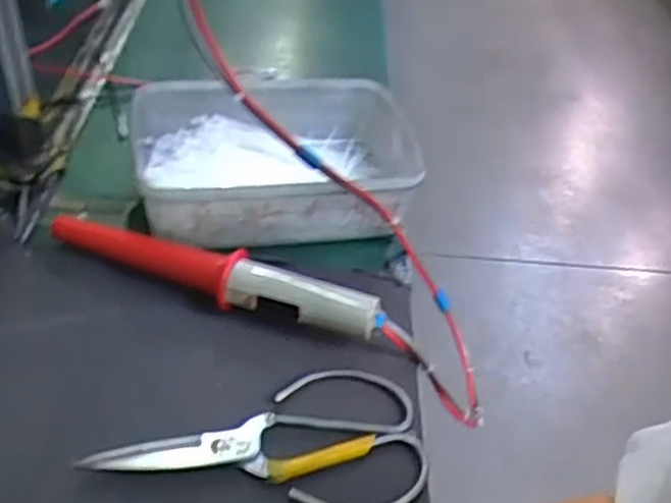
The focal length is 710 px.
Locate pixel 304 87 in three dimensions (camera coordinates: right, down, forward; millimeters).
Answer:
(-28, -148, 633)

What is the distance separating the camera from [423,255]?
165.2 cm

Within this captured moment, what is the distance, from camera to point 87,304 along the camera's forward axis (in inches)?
19.77

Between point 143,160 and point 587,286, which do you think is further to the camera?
point 587,286

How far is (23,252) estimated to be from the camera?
533mm

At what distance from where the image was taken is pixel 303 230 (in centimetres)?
55.2

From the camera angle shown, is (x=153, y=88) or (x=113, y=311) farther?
(x=153, y=88)

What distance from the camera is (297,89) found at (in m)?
0.635

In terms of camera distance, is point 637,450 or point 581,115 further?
point 581,115

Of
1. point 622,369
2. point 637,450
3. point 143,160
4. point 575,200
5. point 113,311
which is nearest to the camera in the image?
point 637,450

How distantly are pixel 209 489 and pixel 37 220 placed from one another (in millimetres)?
260

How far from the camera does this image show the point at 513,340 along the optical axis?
1.462 meters

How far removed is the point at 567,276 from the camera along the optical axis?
5.358ft

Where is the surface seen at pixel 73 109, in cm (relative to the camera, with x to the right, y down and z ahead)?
(-25.8, -14.0, 69.6)

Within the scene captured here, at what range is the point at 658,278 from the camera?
5.382 feet

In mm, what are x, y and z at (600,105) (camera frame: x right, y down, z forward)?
(865, -478, 2305)

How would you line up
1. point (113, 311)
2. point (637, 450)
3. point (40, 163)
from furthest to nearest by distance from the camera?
1. point (40, 163)
2. point (113, 311)
3. point (637, 450)

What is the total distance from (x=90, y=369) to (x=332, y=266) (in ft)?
0.642

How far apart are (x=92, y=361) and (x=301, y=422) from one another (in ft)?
0.483

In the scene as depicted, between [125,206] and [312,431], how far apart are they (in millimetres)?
261

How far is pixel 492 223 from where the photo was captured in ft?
5.550

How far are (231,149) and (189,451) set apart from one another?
0.976 feet

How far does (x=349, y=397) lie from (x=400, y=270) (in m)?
0.136
